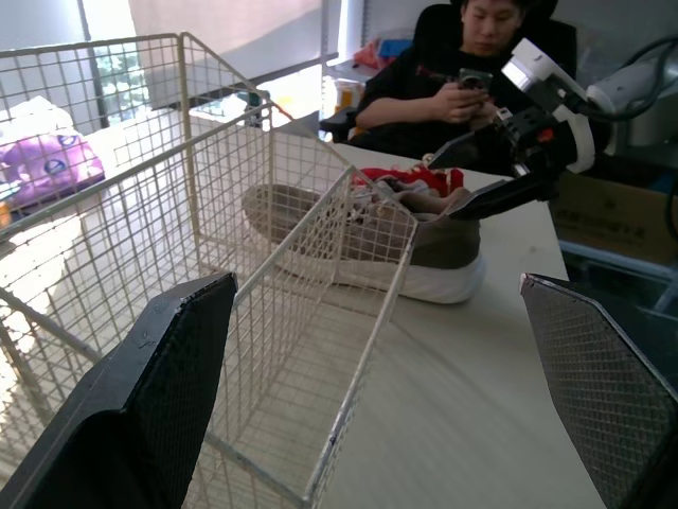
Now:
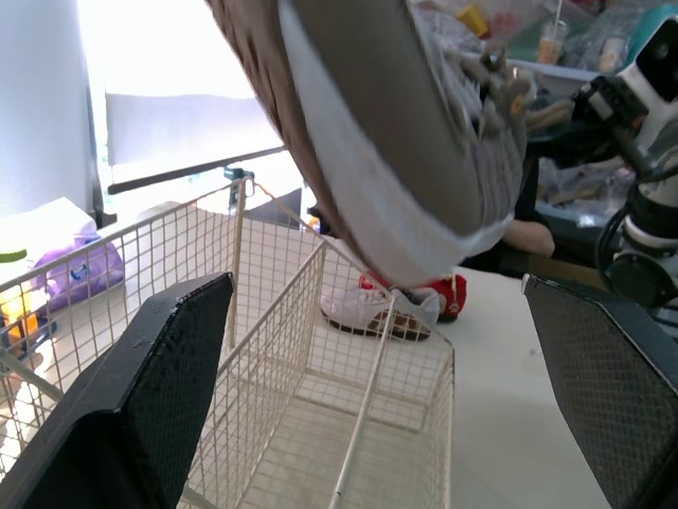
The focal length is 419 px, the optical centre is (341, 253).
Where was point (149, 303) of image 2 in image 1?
on the gripper
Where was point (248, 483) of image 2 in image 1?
hidden
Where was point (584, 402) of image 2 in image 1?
on the gripper
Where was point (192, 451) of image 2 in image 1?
on the gripper
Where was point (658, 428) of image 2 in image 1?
on the gripper
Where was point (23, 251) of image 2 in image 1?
out of view
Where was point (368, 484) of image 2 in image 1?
[323, 362]
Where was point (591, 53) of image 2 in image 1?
out of view
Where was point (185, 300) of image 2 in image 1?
on the gripper
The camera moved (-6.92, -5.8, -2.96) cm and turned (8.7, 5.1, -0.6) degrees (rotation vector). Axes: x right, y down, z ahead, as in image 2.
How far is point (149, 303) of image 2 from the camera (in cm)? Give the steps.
Match in image 1: it moves with the camera, so can't triangulate
Depth ≈ 7.7 cm
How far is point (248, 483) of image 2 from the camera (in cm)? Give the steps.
Match in image 1: hidden, so can't triangulate
Depth ≈ 33.7 cm
